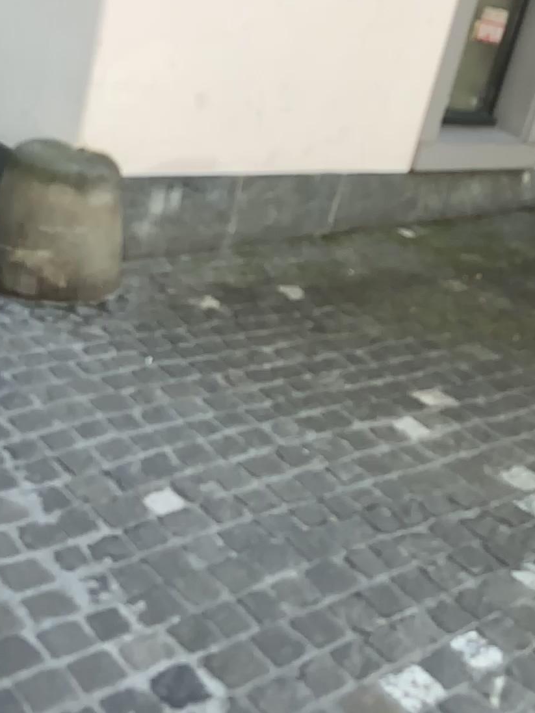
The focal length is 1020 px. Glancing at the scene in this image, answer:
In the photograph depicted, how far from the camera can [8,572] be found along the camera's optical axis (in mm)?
2140

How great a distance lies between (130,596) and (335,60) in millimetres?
2628

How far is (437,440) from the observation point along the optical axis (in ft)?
9.74

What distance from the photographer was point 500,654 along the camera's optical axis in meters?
2.13

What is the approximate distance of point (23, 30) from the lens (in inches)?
149

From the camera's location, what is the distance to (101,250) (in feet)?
11.3

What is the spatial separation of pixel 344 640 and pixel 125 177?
2008 mm

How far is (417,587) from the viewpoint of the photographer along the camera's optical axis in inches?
90.8

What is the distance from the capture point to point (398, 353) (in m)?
3.52

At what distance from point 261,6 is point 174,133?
0.58 m

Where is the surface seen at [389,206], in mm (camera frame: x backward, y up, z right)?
(-4891, 727, 588)

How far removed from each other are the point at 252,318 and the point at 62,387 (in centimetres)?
87

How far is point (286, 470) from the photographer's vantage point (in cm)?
268

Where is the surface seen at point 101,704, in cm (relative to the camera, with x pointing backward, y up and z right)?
(-185, -62, -29)

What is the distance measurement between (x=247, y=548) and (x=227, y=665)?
0.39m

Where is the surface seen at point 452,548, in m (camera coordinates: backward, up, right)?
(-2.47, -0.46, 0.45)

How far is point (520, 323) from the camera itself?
4017mm
